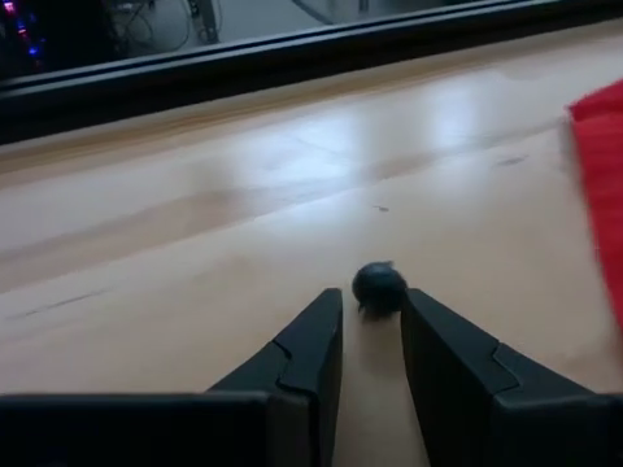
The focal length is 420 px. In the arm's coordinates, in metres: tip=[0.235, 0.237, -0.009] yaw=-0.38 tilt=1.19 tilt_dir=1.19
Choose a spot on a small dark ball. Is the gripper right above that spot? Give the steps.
Small dark ball: pixel (375, 286)
Spot straight below the gripper: (378, 312)
Error right in the picture ~ -0.001 m
Error up in the picture ~ 0.005 m
Picture right, in the arm's axes = (cos(yaw), sin(yaw)) = (cos(-0.38), sin(-0.38)) = (0.929, -0.371)
Picture up, in the arm's axes = (-sin(yaw), cos(yaw)) = (0.371, 0.929)
Move = error right * picture right + error up * picture up = -0.001 * (0.929, -0.371) + 0.005 * (0.371, 0.929) = (0.001, 0.005) m
Goal = tip + move = (0.235, 0.237) + (0.001, 0.005) = (0.236, 0.242) m
Length of the move = sqrt(0.001**2 + 0.005**2) = 0.005 m
Lined up (within 0.02 m)? 0.005 < 0.02, so yes
